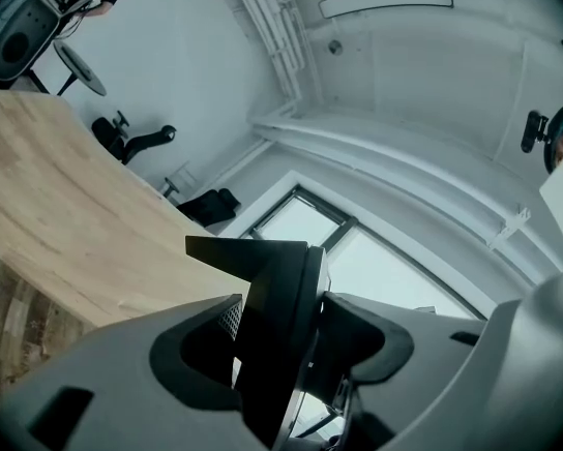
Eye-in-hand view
- camera-to-spot at pixel (x=306, y=106) distance: 2.2 metres
- the spot at pixel (x=396, y=286) distance from viewpoint: 1.2 metres
- the spot at pixel (x=235, y=84) z-depth: 1.7 metres
- the spot at pixel (x=161, y=229) depth (from camera): 0.5 metres
